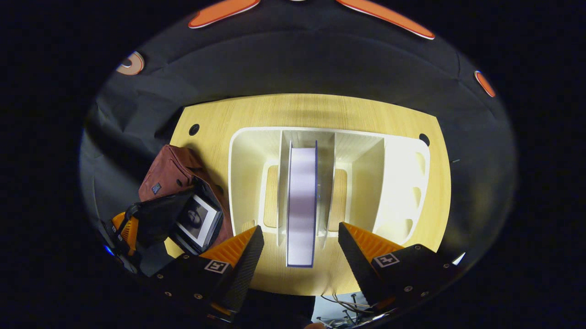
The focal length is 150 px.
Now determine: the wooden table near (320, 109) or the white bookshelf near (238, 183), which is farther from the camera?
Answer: The wooden table
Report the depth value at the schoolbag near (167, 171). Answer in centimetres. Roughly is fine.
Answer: Approximately 33 centimetres
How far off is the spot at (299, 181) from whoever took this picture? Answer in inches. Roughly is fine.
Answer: Approximately 6 inches
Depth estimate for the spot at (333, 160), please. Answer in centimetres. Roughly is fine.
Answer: Approximately 22 centimetres
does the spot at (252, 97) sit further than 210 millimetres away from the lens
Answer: Yes
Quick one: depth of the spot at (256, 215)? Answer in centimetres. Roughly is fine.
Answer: Approximately 35 centimetres
